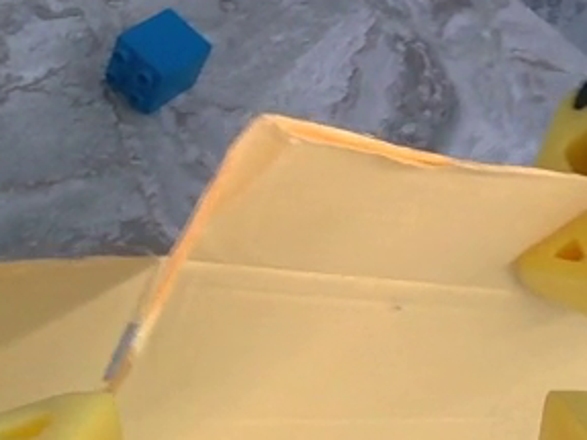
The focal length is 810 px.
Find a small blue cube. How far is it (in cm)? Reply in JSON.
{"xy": [156, 58], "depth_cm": 39.2}
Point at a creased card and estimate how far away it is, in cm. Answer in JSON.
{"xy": [330, 338], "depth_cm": 16.8}
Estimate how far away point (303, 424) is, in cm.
18.6
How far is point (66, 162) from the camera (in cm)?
37.3
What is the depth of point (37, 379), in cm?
13.7
